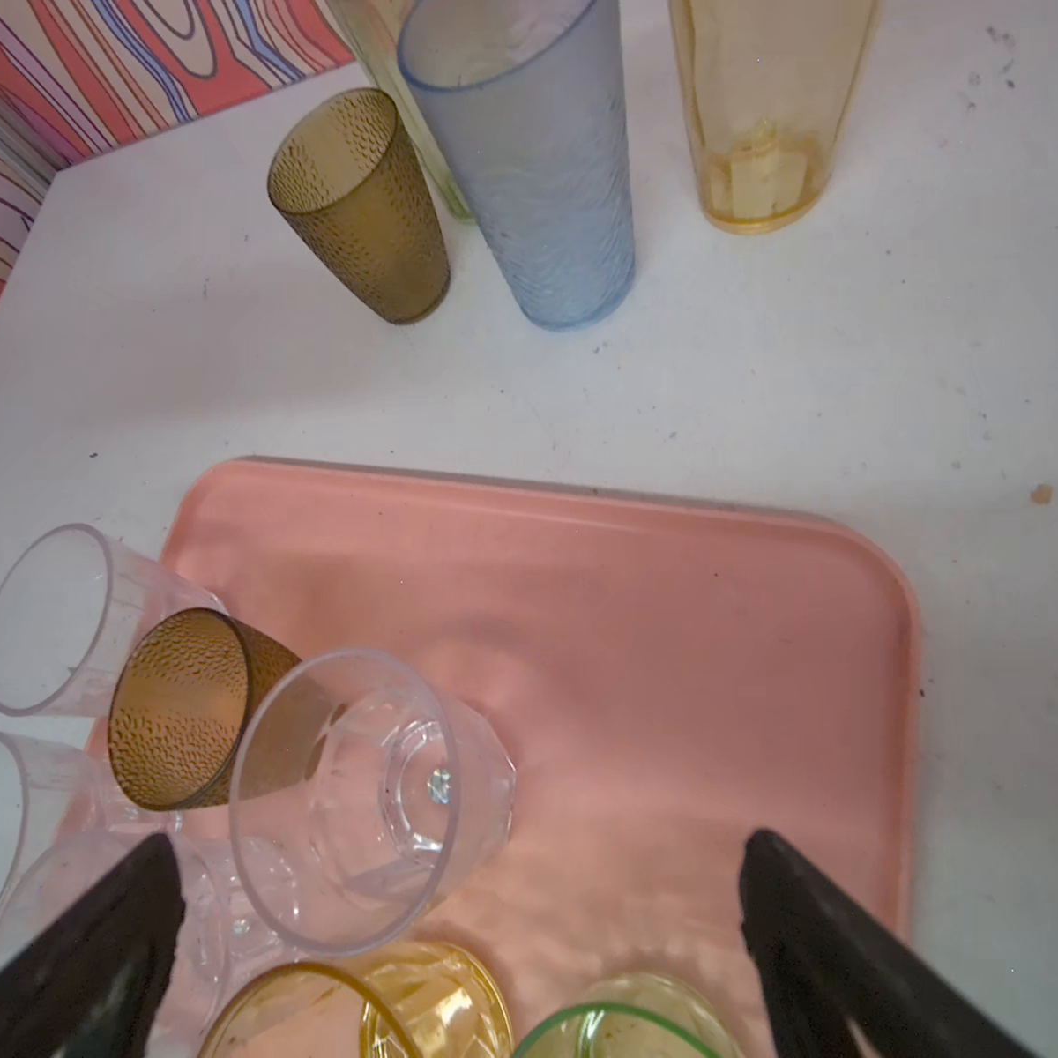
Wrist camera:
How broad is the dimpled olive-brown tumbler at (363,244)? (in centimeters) 6.8cm or so.
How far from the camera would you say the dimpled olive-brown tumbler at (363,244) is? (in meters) The camera is 0.304m from the dimpled olive-brown tumbler at (363,244).
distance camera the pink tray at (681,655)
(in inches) 9.6in from the camera.
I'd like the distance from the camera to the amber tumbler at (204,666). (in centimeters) That's 23.8cm.
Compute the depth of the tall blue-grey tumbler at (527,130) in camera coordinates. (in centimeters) I'd say 21.4cm.
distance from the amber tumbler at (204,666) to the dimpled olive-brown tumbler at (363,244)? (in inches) 8.1in or so.
